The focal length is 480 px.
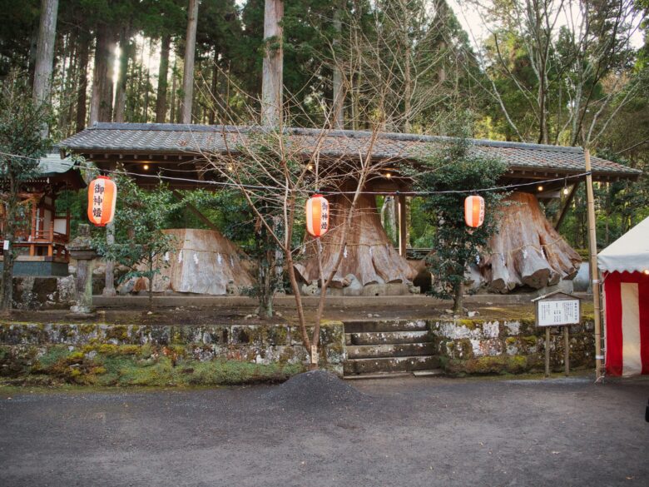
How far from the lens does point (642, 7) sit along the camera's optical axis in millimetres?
13469

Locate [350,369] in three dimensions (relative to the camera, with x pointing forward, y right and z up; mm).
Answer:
(7316, 404, -1934)

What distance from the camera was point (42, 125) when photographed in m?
8.00

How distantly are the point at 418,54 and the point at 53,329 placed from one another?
1460cm

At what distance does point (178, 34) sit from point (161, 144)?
35.2 feet

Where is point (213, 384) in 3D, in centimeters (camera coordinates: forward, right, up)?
(675, -158, -200)

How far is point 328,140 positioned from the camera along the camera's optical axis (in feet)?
36.4

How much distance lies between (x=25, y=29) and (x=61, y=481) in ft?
60.8

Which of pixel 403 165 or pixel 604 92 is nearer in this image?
pixel 403 165

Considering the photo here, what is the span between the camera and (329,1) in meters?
16.5

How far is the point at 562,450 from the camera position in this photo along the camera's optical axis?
4344mm

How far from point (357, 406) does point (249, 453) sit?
1784 mm

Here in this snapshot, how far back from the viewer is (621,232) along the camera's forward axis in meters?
16.3

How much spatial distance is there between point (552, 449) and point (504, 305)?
7220 millimetres

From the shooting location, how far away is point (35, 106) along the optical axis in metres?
8.07

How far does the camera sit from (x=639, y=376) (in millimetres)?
7289

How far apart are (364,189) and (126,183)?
241 inches

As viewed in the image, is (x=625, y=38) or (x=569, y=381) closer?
(x=569, y=381)

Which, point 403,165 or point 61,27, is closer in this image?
point 403,165

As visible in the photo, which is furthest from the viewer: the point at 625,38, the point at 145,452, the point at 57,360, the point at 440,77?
the point at 440,77

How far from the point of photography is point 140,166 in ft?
36.2

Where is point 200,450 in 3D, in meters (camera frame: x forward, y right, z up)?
(4.31, -1.13, -1.88)

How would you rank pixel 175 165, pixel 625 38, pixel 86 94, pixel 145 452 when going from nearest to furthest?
pixel 145 452, pixel 175 165, pixel 625 38, pixel 86 94
